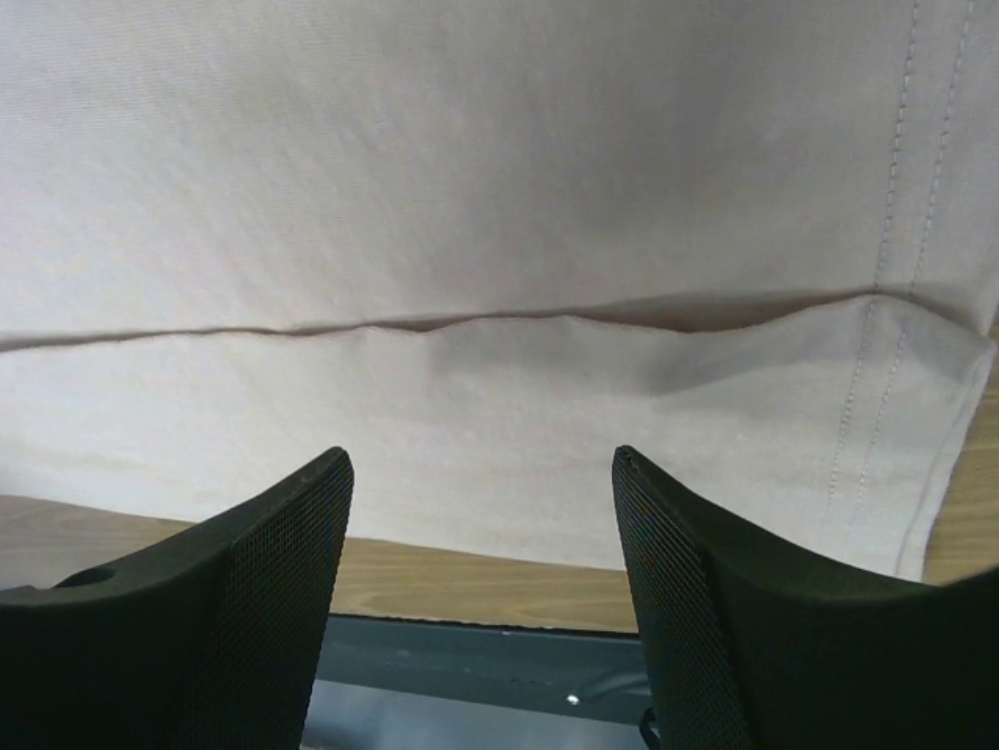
Q: Is the cloth near <252, 175> positioned to the left or right of the gripper in this frame?
Options: right | left
A: left
Q: How far does the TCP still need to travel forward to reach the level of the cloth near <252, 175>?
Options: 2.0 inches | 1.1 inches
A: 2.0 inches
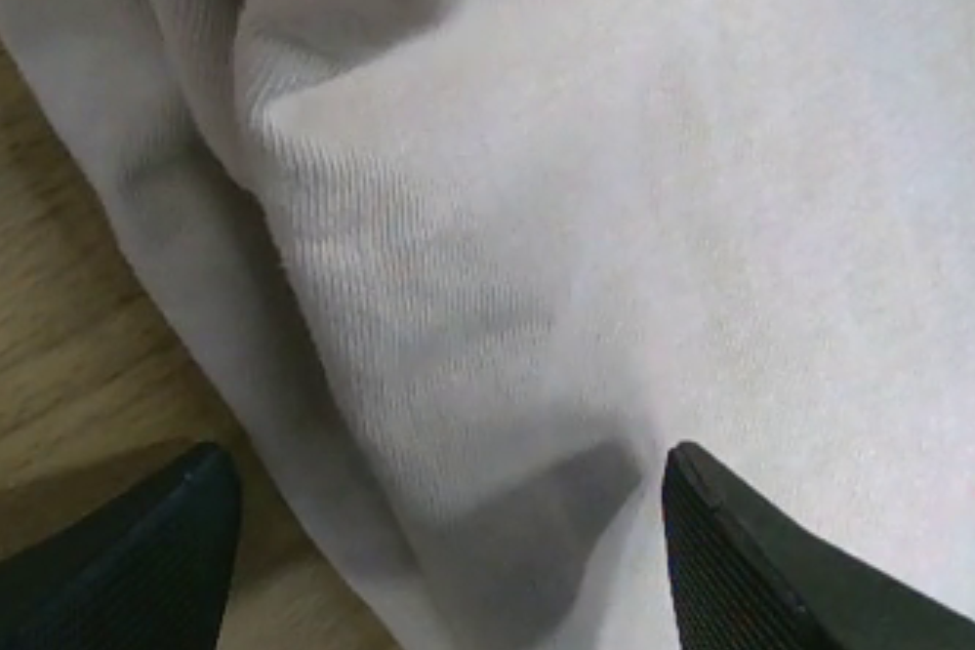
Q: Is the cloth near <794, 39> positioned to the left or right of the gripper in this frame?
Options: left | right
A: right
Q: How far does the TCP still need to travel forward to reach the level of the cloth near <794, 39>?
Options: 1.2 inches | 2.1 inches | 0.7 inches
A: 2.1 inches
